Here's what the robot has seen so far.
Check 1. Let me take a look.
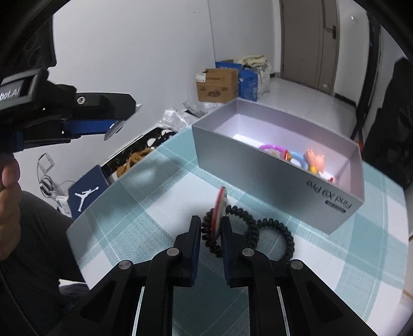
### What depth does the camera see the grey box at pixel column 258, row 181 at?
approx. 15.0 centimetres

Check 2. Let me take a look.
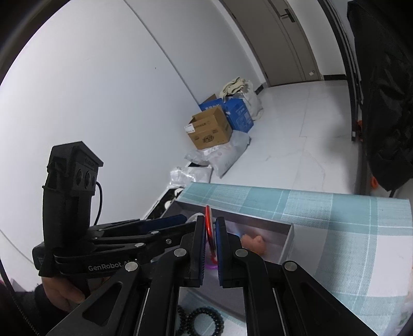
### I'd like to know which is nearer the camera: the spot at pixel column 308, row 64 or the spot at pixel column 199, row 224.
the spot at pixel column 199, row 224

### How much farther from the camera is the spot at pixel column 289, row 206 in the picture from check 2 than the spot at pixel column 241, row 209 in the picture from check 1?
6.1 centimetres

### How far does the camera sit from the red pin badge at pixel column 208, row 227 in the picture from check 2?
approx. 11.3 centimetres

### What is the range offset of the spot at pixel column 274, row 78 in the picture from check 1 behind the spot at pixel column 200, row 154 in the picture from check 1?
approx. 167.2 centimetres

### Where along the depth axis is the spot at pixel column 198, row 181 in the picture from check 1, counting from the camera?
approx. 19.2 centimetres

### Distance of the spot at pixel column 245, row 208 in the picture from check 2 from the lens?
approx. 24.8 centimetres

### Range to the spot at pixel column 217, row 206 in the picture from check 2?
approx. 28.1 centimetres

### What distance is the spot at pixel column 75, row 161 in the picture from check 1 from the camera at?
approx. 65.4 centimetres

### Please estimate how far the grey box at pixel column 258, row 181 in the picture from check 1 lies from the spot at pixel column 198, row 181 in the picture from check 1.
approx. 7.4 centimetres

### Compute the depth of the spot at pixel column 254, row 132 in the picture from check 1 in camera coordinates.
approx. 22.5 centimetres

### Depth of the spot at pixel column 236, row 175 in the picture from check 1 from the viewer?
approx. 16.7 centimetres

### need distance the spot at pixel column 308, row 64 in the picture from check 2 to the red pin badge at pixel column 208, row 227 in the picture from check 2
approx. 235.4 centimetres

